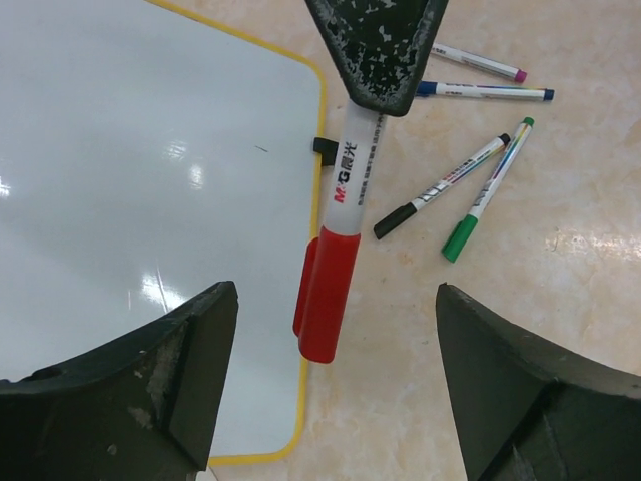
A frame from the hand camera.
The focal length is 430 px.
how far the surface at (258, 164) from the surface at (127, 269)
About 133 mm, straight-line.
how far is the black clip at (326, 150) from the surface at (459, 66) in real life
Just about 152 mm.
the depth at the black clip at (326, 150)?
About 393 mm.
